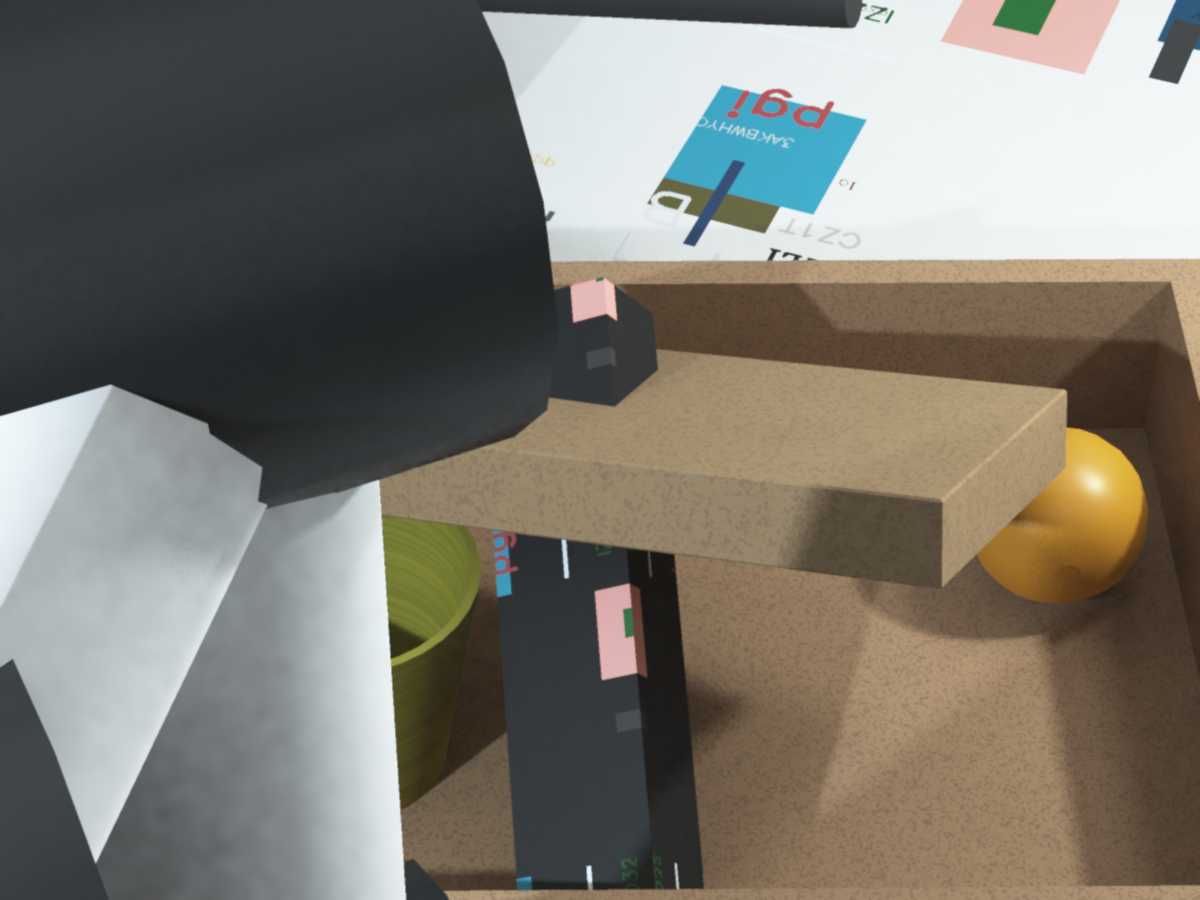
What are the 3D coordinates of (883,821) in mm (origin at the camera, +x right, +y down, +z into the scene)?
(93, 122, 965)

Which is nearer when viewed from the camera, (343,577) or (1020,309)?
(343,577)

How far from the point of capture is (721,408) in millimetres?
926

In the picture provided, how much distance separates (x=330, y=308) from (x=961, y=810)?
531 millimetres

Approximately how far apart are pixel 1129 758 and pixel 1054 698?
35 mm

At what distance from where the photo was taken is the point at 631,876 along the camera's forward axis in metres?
0.883

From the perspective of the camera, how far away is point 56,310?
465 millimetres

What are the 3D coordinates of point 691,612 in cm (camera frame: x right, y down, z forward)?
(3.2, 5.7, 103.4)

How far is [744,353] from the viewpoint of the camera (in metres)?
1.076

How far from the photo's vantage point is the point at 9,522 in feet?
1.520

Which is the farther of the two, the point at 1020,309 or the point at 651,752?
the point at 1020,309

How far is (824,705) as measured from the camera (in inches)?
39.45

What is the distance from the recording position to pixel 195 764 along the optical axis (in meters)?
0.558

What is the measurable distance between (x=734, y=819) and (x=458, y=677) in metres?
0.104

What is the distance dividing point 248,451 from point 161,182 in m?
0.050

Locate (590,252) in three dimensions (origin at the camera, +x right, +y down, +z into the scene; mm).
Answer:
(-4, -80, 1184)

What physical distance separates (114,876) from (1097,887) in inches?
14.39

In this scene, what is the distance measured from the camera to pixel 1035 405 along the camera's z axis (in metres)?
0.919

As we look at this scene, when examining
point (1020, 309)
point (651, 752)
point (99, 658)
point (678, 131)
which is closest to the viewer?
point (99, 658)

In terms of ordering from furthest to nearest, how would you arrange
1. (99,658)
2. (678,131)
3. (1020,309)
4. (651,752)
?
1. (678,131)
2. (1020,309)
3. (651,752)
4. (99,658)

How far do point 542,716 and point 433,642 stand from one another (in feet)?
0.136

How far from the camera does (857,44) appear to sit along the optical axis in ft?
4.233

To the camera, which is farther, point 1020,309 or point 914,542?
point 1020,309
